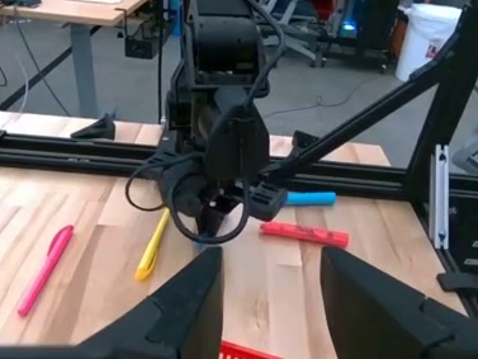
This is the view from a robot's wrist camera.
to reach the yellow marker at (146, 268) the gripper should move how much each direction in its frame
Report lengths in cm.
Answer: Left 12.1 cm, then down 19.4 cm, then forward 33.7 cm
